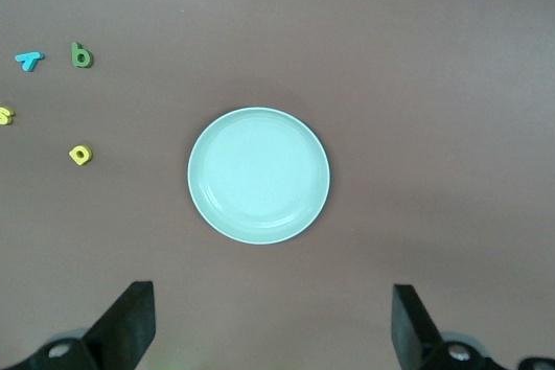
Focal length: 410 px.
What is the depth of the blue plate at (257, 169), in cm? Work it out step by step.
Physical size ≈ 19.9 cm
Opposite edges: (188, 176), (329, 176)
Size in pixels = 329 − 188 = 141 px
Depth = focal length × physical size / size in pixels = 410 × 19.9 / 141 = 57.9 cm
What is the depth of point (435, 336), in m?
0.115
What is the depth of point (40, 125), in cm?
57.9
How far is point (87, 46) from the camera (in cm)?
55.5
